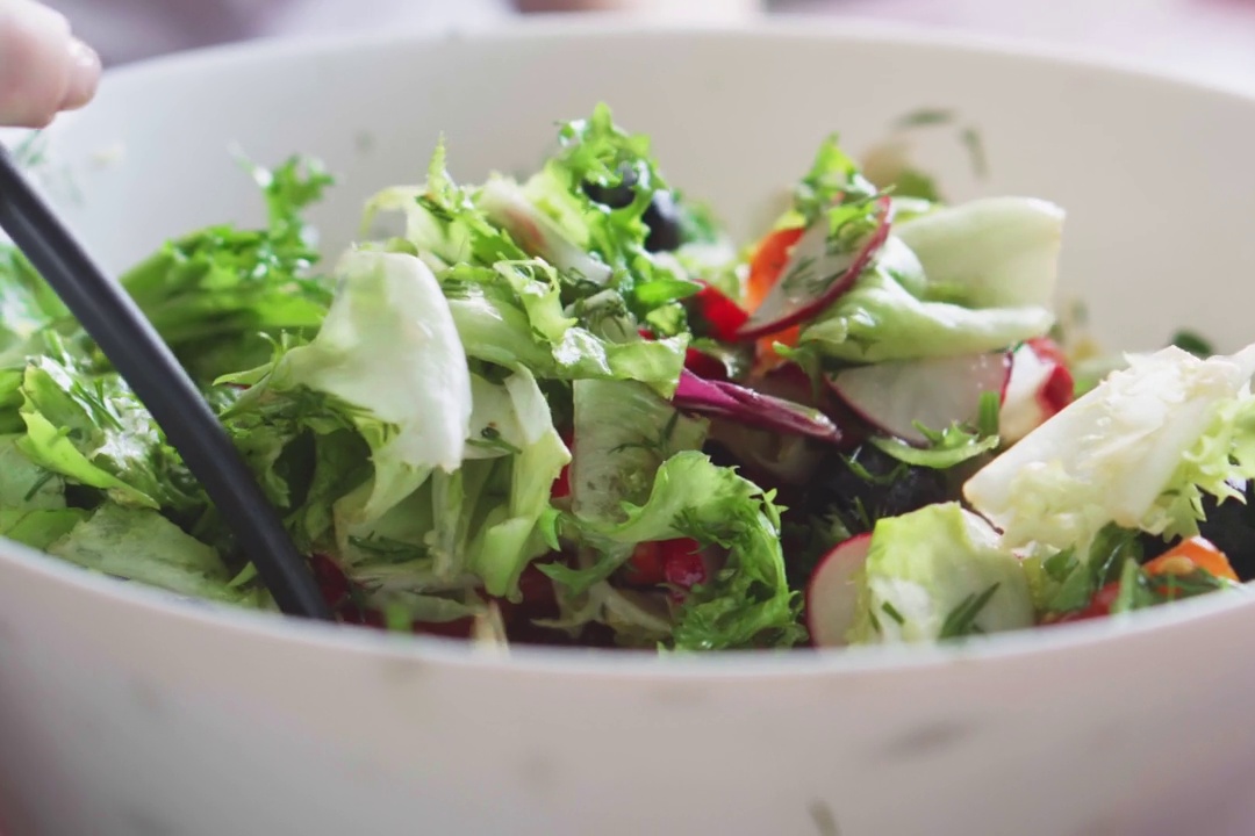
1. Find the distance between the shredded lettuce piece located at <1116, 454> and the sliced radish located at <920, 391>. No need to be exact.
approximately 5 cm
2. How far away does the shredded lettuce piece located at <1116, 454> sit from the point where this was shot? No need to be exact.
approximately 32 cm
